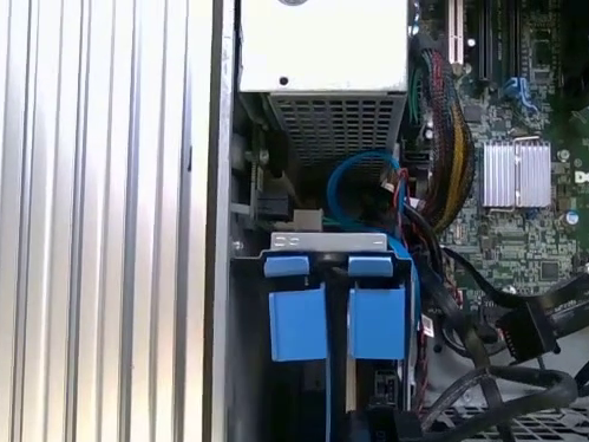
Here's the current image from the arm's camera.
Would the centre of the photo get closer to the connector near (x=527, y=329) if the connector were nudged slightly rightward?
No

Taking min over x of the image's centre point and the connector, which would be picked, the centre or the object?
The centre

